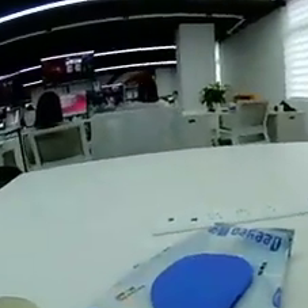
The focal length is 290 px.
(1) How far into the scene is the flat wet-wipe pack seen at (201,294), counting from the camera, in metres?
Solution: 0.21 m
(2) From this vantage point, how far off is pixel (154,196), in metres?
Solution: 0.53 m
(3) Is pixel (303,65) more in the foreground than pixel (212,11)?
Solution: yes
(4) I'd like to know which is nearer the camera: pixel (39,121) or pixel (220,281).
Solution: pixel (220,281)
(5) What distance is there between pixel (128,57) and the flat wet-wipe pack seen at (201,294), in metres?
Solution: 6.32 m
